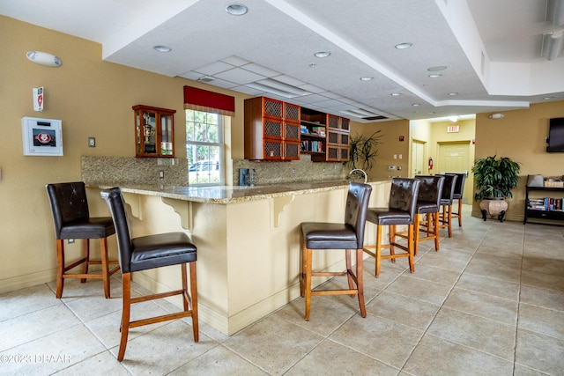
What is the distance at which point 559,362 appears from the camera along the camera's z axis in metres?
1.78

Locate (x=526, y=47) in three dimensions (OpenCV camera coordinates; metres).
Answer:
(3.67, -2.11, 4.50)

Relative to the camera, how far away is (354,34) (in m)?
3.03

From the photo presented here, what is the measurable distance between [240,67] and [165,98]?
110cm

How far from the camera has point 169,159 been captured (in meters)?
4.08

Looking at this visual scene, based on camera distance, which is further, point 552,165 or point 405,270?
point 552,165

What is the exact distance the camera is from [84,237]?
104 inches

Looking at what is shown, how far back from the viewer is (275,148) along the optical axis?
5.23 meters

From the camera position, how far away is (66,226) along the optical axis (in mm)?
2641

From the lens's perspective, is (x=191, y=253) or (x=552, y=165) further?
(x=552, y=165)

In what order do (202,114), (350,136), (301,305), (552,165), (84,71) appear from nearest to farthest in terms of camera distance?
(301,305)
(84,71)
(202,114)
(552,165)
(350,136)

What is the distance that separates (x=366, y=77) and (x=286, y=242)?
2.78 meters

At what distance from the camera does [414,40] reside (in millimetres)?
3080

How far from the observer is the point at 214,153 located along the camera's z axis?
16.1ft

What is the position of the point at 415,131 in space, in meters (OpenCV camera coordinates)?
(3.63, -1.53, 8.16)

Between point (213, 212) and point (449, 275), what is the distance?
263 centimetres

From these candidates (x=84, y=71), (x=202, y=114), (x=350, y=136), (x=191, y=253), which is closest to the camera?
(x=191, y=253)

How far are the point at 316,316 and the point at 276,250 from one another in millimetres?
592

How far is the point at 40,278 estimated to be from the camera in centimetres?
304

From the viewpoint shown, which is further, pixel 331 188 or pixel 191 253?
pixel 331 188

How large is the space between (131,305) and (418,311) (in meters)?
2.35

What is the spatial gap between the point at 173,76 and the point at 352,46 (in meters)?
2.35

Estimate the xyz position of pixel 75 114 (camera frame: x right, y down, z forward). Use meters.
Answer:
(-2.23, -0.80, 3.24)
